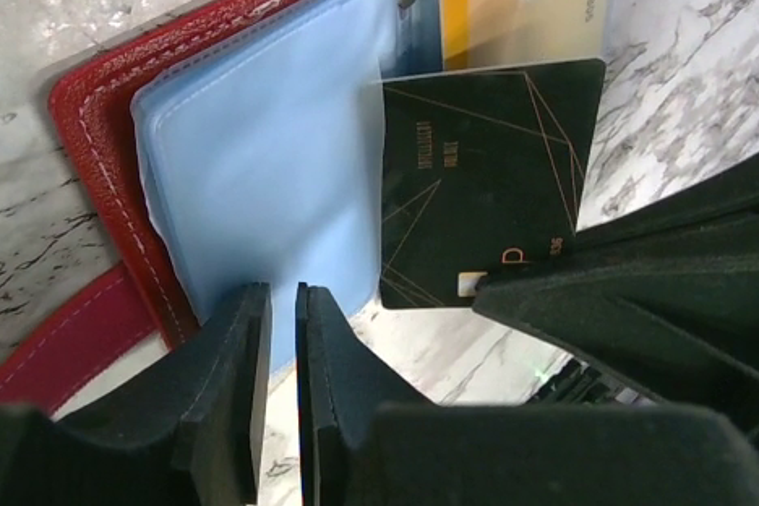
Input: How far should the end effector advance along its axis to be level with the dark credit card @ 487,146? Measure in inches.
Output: Around 1.4 in forward.
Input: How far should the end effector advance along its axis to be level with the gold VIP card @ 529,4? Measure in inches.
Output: Around 2.0 in forward.
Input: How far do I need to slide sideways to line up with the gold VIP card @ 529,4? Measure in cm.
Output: 5.8 cm to the right, roughly.
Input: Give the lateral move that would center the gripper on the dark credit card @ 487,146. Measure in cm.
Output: Roughly 5.1 cm to the right for the dark credit card @ 487,146.
